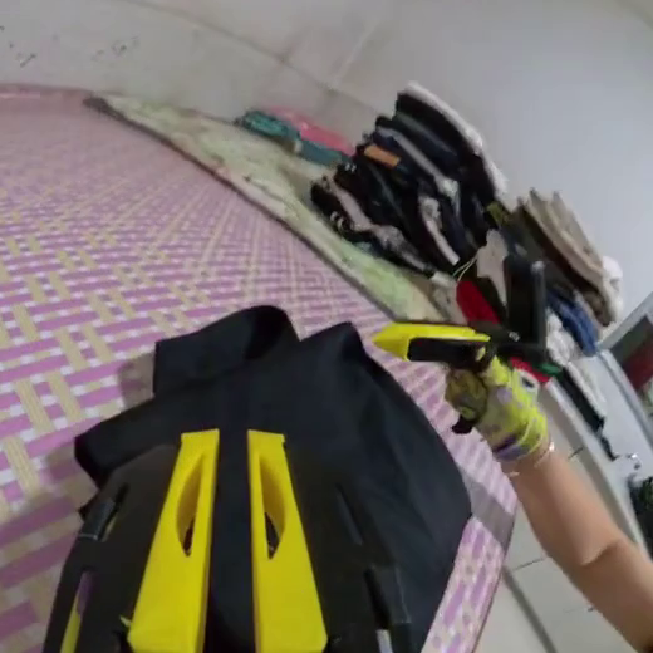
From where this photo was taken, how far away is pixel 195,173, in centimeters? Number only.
85.0

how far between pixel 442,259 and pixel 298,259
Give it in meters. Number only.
0.468

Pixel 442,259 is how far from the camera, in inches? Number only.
39.1

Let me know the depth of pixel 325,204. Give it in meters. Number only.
0.899

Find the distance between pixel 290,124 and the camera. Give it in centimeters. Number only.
165.5

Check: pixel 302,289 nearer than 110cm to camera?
Yes

